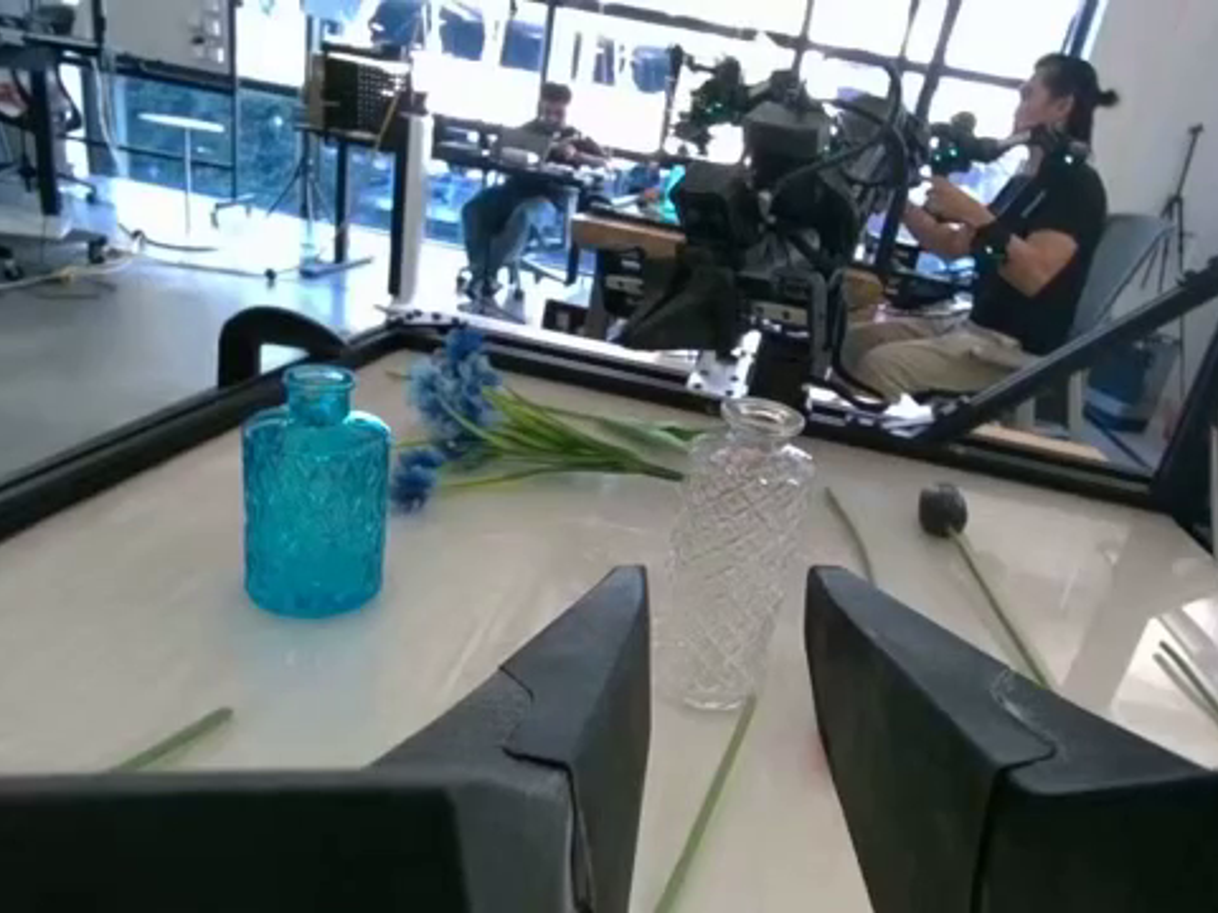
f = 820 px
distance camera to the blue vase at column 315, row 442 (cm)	36
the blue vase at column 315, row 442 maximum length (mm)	113
